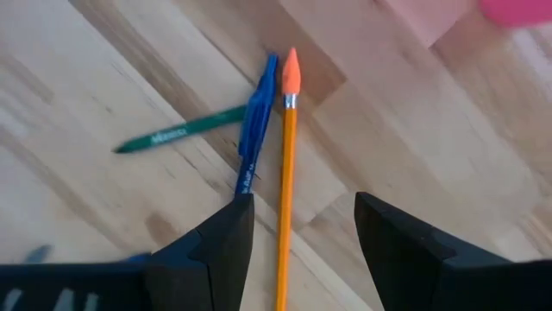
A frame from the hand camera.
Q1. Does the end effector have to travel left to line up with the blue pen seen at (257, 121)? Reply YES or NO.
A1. YES

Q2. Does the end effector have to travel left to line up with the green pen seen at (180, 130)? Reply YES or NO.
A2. YES

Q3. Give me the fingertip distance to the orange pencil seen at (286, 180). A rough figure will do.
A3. 6 centimeters

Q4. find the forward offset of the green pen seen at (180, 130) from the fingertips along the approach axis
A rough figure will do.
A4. 7 centimeters

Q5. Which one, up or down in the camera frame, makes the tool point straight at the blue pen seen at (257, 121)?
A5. up

